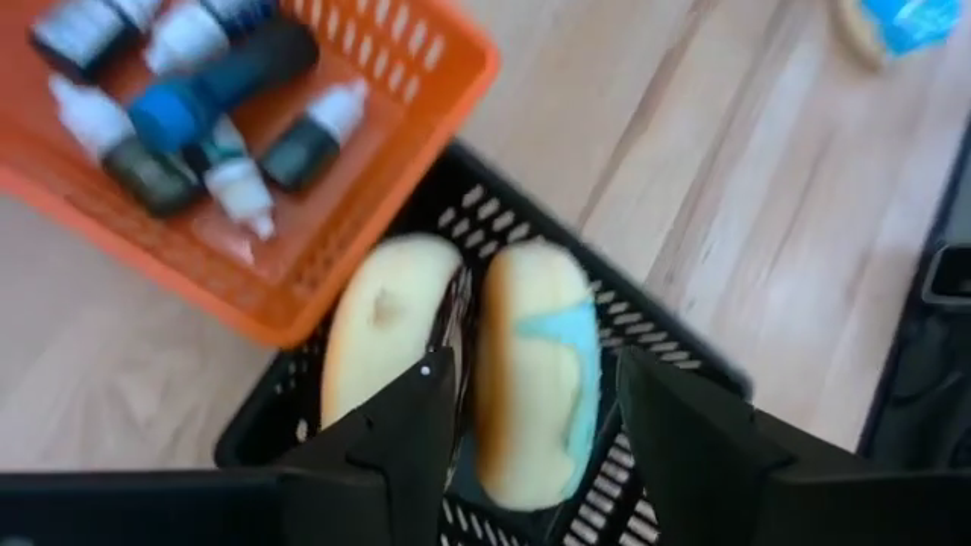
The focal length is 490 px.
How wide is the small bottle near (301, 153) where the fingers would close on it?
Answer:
~0.7 inches
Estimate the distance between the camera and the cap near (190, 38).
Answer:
~6.1 inches
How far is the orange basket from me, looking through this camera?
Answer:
~6.7 inches
